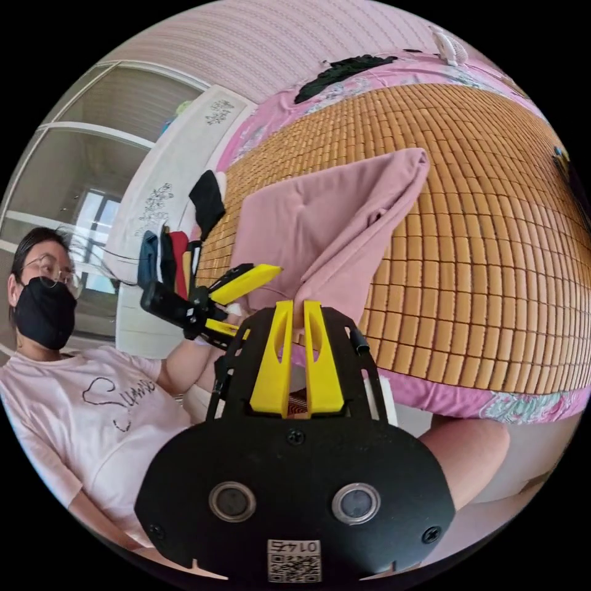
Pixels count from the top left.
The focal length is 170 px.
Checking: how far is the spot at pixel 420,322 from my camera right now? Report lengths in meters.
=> 0.230
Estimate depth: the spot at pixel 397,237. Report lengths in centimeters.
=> 26.9
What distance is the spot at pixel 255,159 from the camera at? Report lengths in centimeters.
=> 70.8
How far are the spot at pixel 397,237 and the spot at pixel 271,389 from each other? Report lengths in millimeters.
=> 319
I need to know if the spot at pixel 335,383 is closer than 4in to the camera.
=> Yep
